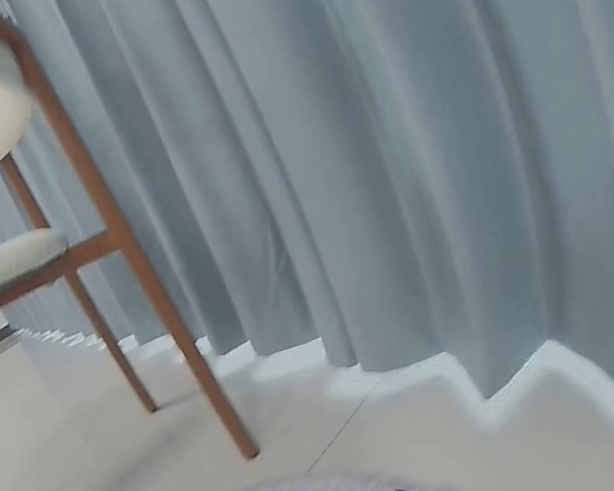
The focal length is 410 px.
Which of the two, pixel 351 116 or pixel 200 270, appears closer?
pixel 351 116

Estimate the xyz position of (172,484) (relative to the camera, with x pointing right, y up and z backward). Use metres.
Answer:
(-0.202, -0.379, -0.550)

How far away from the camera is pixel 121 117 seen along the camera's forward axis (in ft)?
2.433

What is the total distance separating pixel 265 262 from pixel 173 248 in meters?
0.213

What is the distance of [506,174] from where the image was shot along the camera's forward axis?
490 mm

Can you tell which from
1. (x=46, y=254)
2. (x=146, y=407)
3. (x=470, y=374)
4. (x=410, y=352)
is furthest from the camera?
(x=146, y=407)

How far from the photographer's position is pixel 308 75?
0.527m

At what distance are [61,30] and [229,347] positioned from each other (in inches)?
30.70

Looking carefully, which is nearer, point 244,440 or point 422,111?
point 422,111

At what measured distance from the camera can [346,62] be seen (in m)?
0.537

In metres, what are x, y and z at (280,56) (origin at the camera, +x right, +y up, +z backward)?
(-0.026, 0.247, -0.518)

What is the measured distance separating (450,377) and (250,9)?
58.8cm

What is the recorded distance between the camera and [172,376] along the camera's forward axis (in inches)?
36.63

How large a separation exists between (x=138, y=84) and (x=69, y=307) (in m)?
1.189

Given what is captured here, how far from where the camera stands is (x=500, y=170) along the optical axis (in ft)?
1.591

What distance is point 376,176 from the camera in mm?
565

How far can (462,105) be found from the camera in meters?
0.454

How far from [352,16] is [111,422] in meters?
0.907

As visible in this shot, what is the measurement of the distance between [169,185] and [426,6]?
55.4 centimetres

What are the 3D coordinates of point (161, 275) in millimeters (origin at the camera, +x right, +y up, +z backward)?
(-355, -69, -958)

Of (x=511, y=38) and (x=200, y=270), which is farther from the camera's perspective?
(x=200, y=270)

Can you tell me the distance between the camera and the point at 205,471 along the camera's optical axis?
564 mm

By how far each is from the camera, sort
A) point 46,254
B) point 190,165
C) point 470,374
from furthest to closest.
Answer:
point 190,165 → point 470,374 → point 46,254
